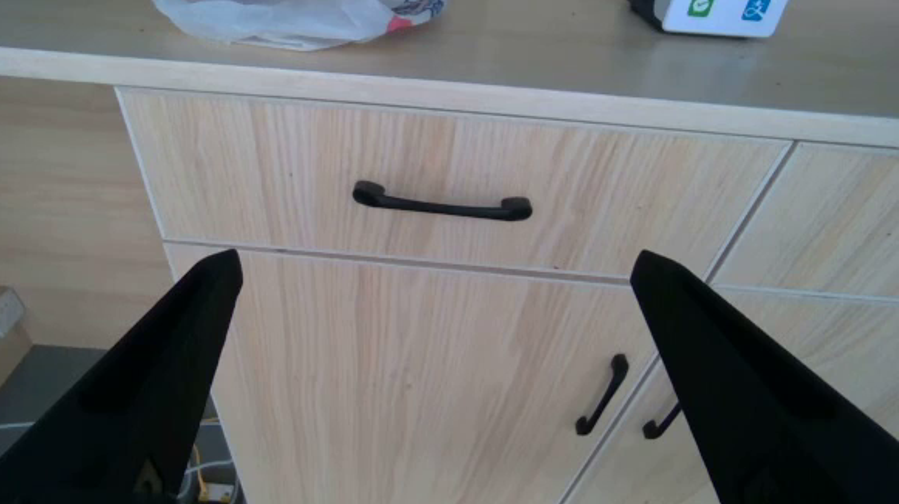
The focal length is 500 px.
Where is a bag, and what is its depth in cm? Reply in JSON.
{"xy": [302, 23], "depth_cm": 31.4}
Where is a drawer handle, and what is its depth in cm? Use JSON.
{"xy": [370, 197], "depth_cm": 35.9}
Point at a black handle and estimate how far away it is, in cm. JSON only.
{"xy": [618, 364], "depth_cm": 48.2}
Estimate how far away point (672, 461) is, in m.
0.633
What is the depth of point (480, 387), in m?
0.539
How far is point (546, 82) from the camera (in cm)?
32.0
